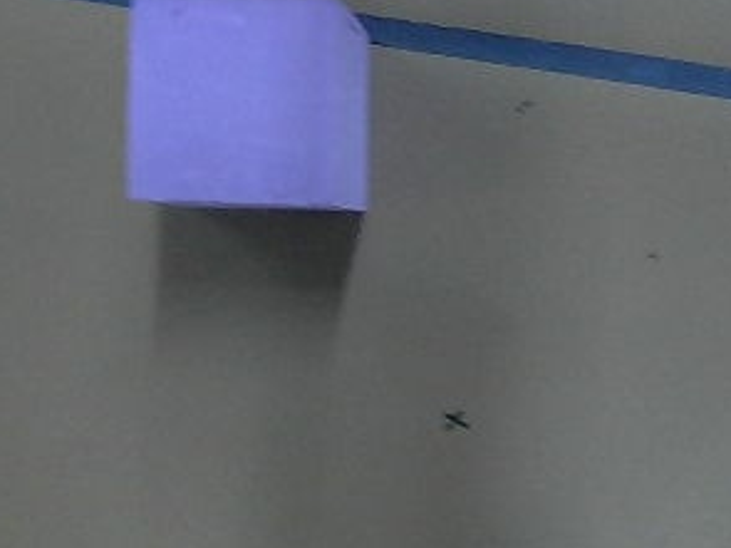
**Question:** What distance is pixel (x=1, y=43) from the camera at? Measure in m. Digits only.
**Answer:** 0.402

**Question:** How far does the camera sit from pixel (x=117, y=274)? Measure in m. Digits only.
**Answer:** 0.397

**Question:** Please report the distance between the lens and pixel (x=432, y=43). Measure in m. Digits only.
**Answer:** 0.379

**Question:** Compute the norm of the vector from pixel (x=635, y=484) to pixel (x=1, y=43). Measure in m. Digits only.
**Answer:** 0.261

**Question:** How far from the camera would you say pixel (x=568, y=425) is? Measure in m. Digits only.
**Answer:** 0.375

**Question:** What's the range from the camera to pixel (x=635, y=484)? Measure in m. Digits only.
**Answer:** 0.372

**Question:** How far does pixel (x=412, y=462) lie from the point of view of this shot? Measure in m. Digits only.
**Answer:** 0.383

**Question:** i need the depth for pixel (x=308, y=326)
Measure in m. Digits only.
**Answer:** 0.388

